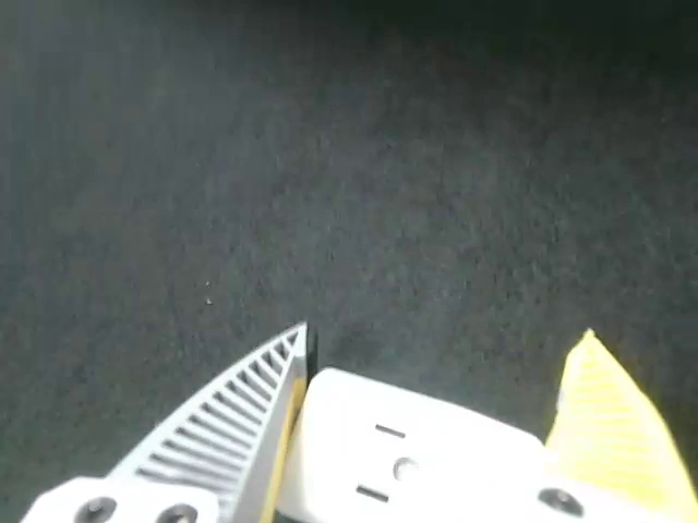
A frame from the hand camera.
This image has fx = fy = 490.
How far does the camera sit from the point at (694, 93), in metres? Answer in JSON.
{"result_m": 0.136}

